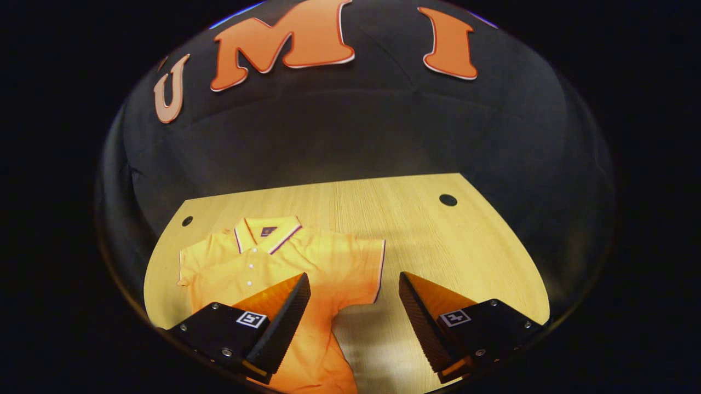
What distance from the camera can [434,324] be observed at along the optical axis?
0.210ft

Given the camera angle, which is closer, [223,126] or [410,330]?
[410,330]

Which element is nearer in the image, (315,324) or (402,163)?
(315,324)

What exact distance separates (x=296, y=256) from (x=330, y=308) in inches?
5.15

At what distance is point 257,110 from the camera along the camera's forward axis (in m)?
0.32

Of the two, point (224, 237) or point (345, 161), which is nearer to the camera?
point (224, 237)

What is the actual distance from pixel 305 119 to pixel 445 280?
1.551ft

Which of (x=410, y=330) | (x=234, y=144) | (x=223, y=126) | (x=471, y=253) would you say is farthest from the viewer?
(x=234, y=144)

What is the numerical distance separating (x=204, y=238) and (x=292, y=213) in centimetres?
26.9

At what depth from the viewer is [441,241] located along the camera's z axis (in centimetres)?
31.3

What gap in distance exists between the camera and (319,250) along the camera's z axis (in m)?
0.32

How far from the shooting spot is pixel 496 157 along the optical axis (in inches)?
17.67

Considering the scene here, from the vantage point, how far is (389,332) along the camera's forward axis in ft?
0.59

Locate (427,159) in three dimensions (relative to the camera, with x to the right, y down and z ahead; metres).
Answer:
(0.229, -0.144, 0.483)

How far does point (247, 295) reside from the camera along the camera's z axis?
0.724ft

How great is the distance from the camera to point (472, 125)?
0.38 metres

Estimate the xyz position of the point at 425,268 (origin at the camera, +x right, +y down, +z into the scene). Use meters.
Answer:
(0.129, 0.133, 0.267)

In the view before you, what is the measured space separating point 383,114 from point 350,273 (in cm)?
39.0

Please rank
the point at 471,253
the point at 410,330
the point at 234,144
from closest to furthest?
1. the point at 410,330
2. the point at 471,253
3. the point at 234,144

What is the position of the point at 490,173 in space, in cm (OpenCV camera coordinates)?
(51.5, -11.9, 49.6)

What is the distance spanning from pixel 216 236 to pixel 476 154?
81.8 centimetres

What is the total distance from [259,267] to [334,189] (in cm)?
31.1

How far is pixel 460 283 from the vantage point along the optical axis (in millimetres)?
228
